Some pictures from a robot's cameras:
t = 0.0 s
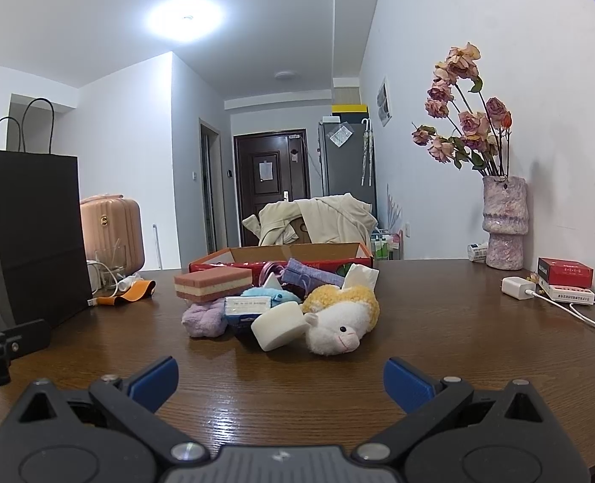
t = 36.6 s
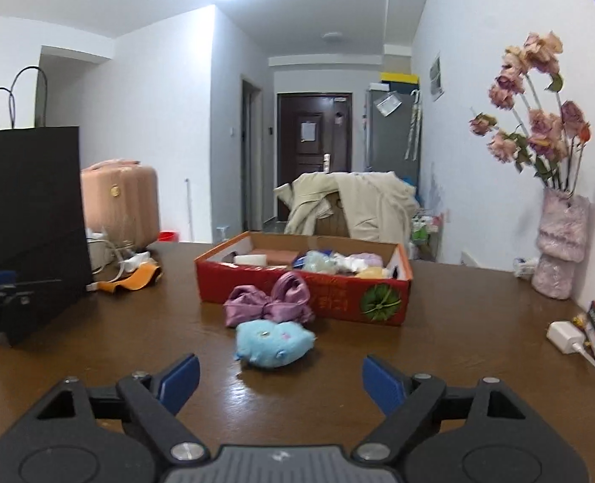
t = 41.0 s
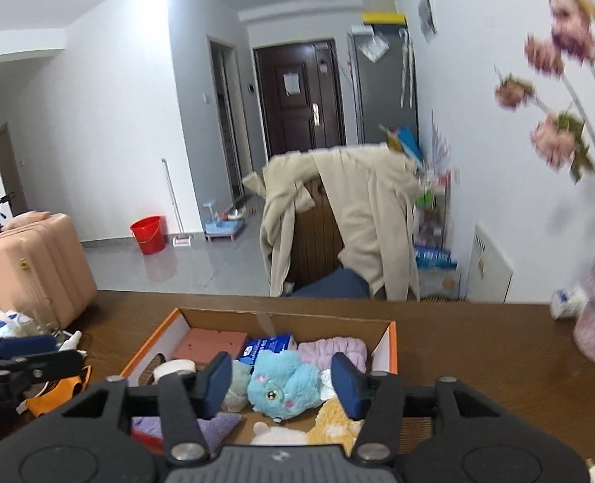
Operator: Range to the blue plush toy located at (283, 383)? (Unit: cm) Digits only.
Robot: 33.8
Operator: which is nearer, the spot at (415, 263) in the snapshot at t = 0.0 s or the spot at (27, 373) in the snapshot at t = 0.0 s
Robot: spot at (27, 373) in the snapshot at t = 0.0 s
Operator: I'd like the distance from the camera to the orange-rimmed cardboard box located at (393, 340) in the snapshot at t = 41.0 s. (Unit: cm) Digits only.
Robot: 35.3
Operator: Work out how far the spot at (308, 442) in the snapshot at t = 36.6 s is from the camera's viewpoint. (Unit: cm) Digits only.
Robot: 22.4
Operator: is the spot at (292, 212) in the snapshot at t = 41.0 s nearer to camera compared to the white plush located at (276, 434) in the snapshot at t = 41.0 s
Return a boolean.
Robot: false
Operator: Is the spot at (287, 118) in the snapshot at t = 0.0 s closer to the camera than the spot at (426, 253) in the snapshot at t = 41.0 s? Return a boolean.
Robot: false
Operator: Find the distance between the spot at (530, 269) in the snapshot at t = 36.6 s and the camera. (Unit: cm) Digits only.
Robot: 62.8
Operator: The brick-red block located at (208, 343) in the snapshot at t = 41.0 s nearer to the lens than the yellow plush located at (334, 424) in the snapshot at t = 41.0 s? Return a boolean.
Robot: false
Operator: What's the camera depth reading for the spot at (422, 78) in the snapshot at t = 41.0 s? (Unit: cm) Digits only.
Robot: 209.9
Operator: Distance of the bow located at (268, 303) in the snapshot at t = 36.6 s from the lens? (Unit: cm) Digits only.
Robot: 42.1
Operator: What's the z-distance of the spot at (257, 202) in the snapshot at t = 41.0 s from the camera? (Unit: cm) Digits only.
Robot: 381.8
